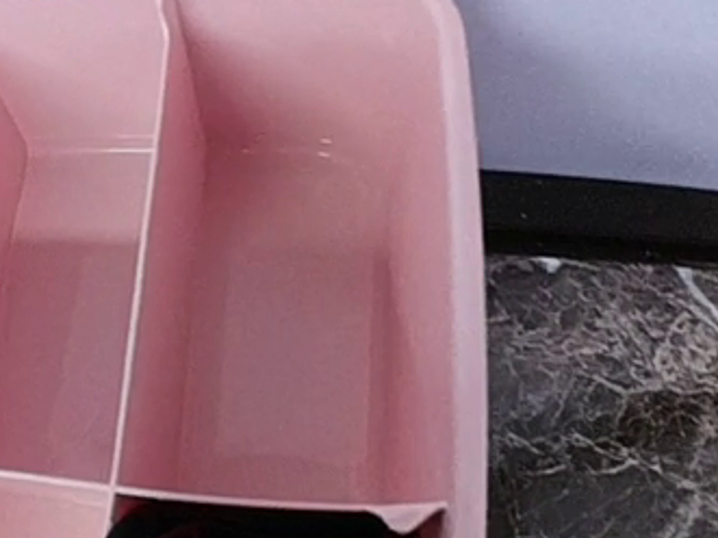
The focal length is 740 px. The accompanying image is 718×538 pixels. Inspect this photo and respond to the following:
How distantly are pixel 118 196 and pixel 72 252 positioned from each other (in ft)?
0.071

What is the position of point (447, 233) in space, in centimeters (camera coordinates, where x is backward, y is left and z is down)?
(-13.1, -1.6, -0.6)

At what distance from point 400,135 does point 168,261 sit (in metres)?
0.070

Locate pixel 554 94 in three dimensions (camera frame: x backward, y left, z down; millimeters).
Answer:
(-204, -56, -49)

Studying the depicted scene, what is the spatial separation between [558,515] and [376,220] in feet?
0.320

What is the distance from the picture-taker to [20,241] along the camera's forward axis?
0.668 ft

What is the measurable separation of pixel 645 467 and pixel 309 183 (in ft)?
0.420

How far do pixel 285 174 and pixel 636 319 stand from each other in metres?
0.115

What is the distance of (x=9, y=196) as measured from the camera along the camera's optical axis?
200 millimetres

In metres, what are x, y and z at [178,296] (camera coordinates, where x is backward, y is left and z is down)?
(-0.177, 0.044, 0.006)

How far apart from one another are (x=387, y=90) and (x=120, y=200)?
8.6 centimetres

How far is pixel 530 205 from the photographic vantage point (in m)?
0.234

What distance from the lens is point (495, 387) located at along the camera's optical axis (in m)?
0.207

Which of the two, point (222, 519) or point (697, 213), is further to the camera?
point (697, 213)

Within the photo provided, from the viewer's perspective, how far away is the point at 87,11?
6.39 inches

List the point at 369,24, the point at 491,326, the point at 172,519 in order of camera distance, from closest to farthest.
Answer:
the point at 172,519 → the point at 369,24 → the point at 491,326

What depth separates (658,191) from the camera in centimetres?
24.1

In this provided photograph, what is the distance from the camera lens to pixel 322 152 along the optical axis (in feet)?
0.706

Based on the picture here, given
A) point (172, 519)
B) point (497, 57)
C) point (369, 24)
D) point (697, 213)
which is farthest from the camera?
point (697, 213)

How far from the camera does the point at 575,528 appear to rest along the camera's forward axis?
194 millimetres

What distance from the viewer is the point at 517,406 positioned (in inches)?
8.09

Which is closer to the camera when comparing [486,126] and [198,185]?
[198,185]

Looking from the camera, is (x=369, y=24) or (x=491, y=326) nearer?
(x=369, y=24)
